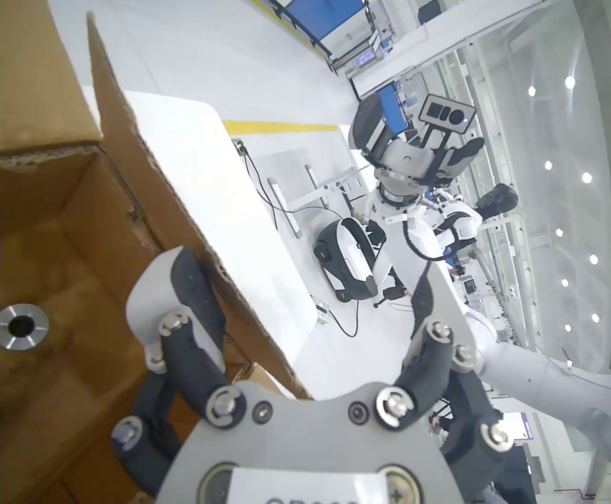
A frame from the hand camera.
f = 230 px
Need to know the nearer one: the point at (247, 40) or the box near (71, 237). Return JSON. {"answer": "box near (71, 237)"}
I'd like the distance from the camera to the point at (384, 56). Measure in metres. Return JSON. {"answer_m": 4.848}
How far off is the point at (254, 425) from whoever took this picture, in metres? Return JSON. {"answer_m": 0.056}
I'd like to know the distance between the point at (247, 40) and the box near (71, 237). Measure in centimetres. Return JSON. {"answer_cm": 269.8}
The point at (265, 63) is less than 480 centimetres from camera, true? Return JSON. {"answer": true}
